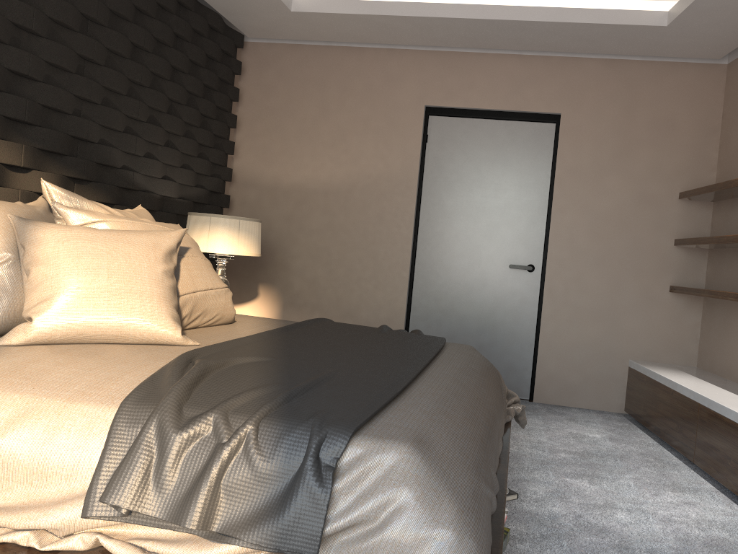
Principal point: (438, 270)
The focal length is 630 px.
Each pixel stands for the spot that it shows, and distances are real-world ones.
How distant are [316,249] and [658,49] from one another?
281 centimetres

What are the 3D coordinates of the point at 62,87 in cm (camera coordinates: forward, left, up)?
(302, 179, 87)

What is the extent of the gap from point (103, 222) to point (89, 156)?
4.23 feet

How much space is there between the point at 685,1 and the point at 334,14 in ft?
7.10

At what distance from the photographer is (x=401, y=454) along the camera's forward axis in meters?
1.36

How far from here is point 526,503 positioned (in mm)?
2609

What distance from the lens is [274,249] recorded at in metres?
4.88

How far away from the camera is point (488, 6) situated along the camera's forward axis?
13.1 ft

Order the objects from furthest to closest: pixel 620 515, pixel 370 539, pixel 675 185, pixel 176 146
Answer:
1. pixel 675 185
2. pixel 176 146
3. pixel 620 515
4. pixel 370 539

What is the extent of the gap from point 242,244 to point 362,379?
7.48 feet

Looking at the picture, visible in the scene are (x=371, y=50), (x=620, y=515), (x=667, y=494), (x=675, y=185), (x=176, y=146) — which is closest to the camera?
(x=620, y=515)

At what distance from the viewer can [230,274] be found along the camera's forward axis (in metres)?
4.93

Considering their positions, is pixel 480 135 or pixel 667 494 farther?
pixel 480 135

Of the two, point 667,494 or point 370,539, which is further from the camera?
point 667,494

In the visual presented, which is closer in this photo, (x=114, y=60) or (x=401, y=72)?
(x=114, y=60)

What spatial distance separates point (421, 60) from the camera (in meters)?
4.70

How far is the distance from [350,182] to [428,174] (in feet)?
1.94

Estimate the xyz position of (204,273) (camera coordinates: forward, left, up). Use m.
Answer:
(2.40, 0.89, -0.01)

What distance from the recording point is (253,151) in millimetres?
4901

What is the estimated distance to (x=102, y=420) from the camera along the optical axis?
1442 millimetres

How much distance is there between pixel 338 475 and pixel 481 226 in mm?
3480

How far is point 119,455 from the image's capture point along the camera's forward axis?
4.52 feet

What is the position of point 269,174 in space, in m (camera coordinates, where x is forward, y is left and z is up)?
(4.88, 1.30, 0.74)
